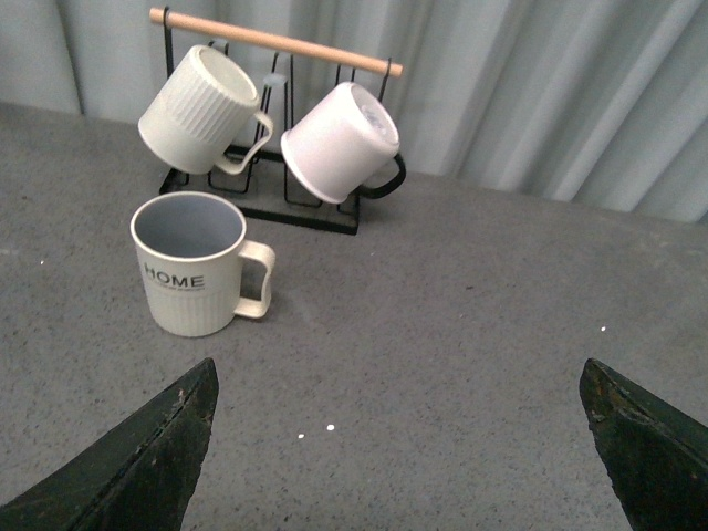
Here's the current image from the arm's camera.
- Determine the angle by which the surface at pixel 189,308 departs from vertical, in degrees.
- 4°
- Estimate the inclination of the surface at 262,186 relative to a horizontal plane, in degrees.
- 1°
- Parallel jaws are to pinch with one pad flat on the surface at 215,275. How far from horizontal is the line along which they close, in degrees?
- 3°
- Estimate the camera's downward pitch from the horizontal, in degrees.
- 41°
